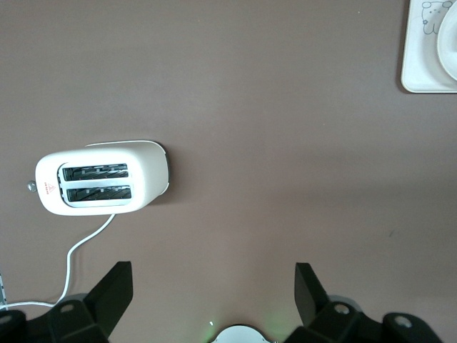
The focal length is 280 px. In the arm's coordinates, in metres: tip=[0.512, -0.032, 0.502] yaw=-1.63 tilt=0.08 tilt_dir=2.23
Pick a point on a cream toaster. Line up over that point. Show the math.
Cream toaster: pixel (103, 179)
Where the gripper would land: (239, 170)
Offset right in the image ≈ -0.264 m
Offset up in the image ≈ 0.002 m
Image right, in the arm's axes = (cos(yaw), sin(yaw)) = (cos(-1.63), sin(-1.63)) = (-0.059, -0.998)
Image up, in the arm's axes = (-sin(yaw), cos(yaw)) = (0.998, -0.059)
Move = offset right × image right + offset up × image up = -0.264 × (-0.059, -0.998) + 0.002 × (0.998, -0.059) = (0.018, 0.263) m
New position = tip + move = (0.512, -0.032) + (0.018, 0.263) = (0.530, 0.231) m
Distance to move = √(0.018² + 0.263²) = 0.264 m
Already lined up (within 0.02 m)? 0.264 ≥ 0.02, so no
